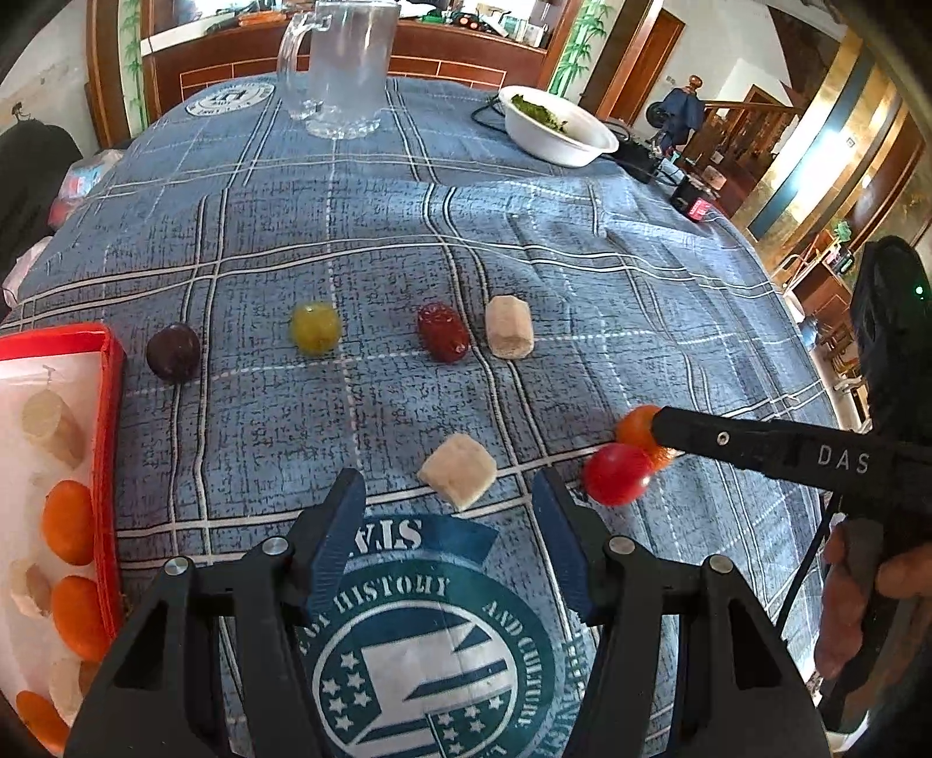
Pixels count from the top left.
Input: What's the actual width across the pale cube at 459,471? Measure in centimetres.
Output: Approx. 2.6cm
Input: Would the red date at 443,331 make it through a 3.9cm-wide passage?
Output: Yes
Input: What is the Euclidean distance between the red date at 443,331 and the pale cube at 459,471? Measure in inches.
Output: Approx. 2.8in
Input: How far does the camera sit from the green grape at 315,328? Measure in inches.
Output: Approx. 6.1in
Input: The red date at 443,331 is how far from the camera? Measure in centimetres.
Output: Approx. 17.2cm
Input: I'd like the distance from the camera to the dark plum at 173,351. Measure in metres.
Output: Approx. 0.130m
